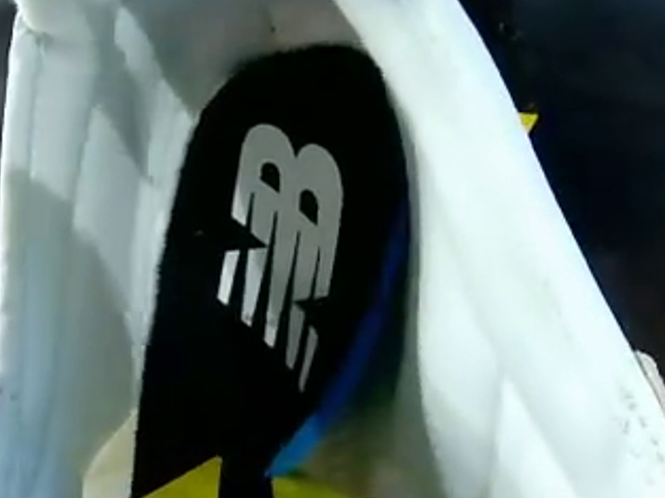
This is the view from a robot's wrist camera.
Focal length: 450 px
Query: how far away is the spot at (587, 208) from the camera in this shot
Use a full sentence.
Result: The camera is separated from the spot at (587, 208) by 14 centimeters.
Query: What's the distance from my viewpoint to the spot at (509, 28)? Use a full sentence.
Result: The depth of the spot at (509, 28) is 15 centimeters.
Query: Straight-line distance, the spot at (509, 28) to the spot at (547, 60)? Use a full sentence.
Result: distance from the spot at (509, 28) to the spot at (547, 60) is roughly 2 centimeters
